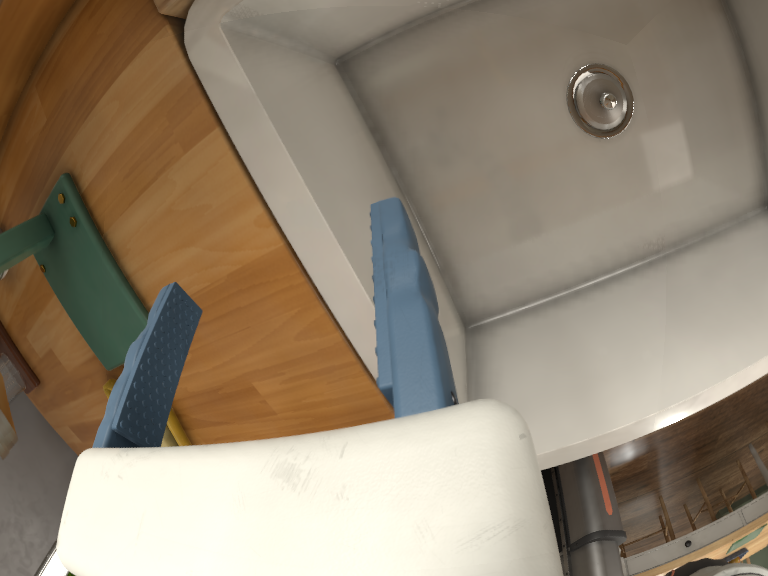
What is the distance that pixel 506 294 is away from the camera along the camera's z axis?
0.458 metres

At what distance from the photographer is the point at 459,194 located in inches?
16.04

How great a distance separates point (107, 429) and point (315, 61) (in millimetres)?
335

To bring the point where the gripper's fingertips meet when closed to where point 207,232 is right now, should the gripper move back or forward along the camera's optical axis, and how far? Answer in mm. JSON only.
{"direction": "forward", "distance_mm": 82}

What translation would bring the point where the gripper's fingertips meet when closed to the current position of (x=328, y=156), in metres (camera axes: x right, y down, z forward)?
(-0.037, -0.070, 0.107)

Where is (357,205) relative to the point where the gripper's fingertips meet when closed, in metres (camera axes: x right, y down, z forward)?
(-0.018, -0.038, 0.127)

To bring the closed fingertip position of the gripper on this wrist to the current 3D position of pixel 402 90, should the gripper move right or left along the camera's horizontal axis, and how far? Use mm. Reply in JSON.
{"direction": "right", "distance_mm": 23}

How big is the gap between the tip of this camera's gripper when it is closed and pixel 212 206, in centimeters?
13.3

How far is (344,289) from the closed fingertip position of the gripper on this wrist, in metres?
0.093

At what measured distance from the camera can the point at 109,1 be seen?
142mm

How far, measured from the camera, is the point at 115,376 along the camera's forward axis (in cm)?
32.2

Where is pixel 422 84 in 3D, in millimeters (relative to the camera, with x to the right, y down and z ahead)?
(43, -226, 354)

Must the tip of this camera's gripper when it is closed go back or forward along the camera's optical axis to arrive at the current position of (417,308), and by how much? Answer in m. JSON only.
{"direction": "back", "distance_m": 0.051}

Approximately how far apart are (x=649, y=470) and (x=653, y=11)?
2.389 meters

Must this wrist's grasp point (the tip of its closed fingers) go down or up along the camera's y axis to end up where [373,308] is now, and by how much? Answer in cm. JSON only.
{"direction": "down", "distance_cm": 3.6}

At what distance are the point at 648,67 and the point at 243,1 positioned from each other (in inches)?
16.95

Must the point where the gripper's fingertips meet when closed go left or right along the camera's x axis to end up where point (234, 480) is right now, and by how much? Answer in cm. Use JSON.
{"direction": "left", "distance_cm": 2.6}

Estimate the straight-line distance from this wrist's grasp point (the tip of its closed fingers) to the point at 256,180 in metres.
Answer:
0.104

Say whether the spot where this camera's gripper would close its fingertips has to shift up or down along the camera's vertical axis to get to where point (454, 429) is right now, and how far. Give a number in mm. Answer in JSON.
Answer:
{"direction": "down", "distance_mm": 44}

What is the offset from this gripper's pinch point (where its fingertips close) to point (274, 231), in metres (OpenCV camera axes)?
(-0.064, -0.011, 0.075)
